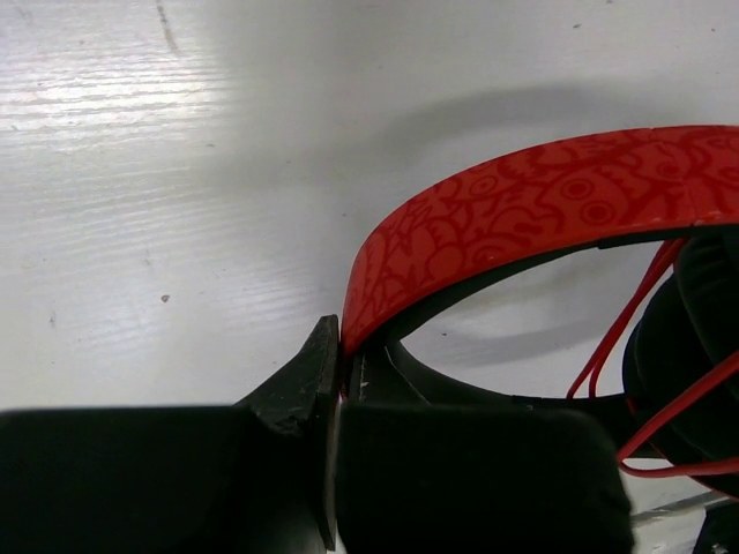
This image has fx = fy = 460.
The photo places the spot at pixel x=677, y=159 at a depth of 3.3 inches.
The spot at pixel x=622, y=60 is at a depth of 8.2 inches.
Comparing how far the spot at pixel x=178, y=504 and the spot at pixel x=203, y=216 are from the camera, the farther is the spot at pixel x=203, y=216.
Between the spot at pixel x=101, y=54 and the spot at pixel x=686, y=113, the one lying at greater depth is the spot at pixel x=686, y=113.
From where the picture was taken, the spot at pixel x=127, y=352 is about 8.4 inches away.
